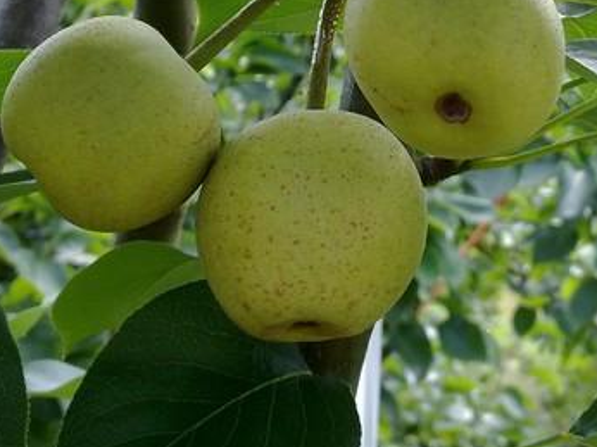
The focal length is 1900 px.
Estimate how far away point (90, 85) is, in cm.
59.6
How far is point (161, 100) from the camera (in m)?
0.60
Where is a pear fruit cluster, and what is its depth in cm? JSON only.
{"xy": [302, 171], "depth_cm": 58.4}
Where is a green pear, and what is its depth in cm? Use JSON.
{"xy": [456, 44], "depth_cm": 54.7}
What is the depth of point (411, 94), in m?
0.56
